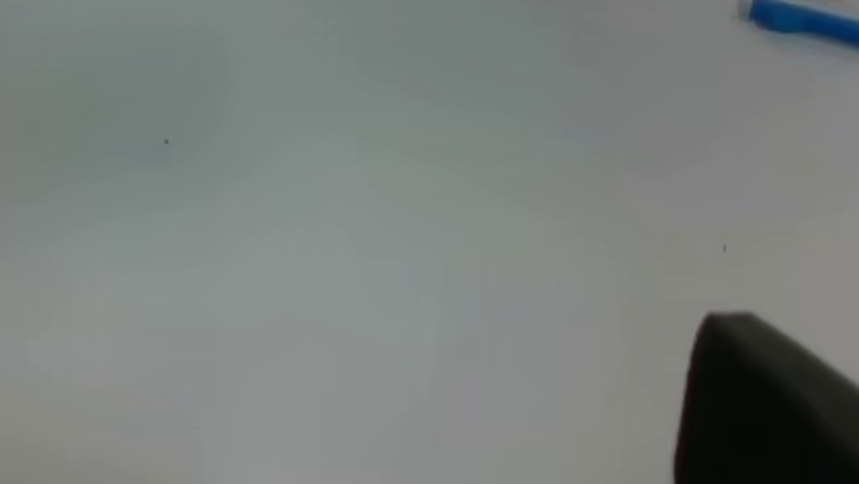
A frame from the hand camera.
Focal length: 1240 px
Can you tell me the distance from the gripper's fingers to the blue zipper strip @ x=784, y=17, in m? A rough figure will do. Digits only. 0.38
